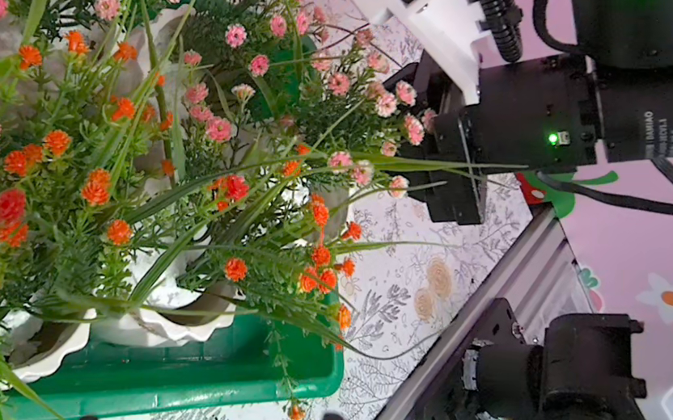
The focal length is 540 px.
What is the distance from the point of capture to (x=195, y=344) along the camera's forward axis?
36.1cm

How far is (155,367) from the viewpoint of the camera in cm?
33.6

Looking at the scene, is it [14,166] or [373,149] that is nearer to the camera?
[14,166]

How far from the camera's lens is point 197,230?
0.204 metres

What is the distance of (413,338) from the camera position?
539 mm

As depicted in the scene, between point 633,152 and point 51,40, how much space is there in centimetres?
26.0

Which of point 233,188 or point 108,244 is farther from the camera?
point 233,188

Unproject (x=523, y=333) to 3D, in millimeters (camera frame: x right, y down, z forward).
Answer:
(191, 119, 672)

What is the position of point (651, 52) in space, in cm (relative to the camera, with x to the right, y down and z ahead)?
(12.5, -6.3, 25.0)

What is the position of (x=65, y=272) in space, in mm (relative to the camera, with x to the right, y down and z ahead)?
(-93, 21, 175)

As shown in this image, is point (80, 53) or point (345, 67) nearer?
point (80, 53)

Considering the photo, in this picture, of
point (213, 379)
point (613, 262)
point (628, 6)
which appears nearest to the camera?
point (628, 6)

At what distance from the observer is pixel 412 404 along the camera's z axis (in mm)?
522

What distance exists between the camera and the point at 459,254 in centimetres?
61.7

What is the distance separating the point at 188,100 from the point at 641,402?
0.435 m

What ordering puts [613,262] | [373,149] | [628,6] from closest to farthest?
1. [628,6]
2. [373,149]
3. [613,262]

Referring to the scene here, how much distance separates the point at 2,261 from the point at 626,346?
19.29 inches

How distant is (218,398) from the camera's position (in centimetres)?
34.1

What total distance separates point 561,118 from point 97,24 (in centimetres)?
22.5

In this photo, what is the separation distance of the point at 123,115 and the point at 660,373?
0.464 m

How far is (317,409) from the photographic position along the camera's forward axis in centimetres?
43.6

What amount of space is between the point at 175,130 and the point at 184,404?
17.8 cm

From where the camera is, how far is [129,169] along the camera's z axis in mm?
188
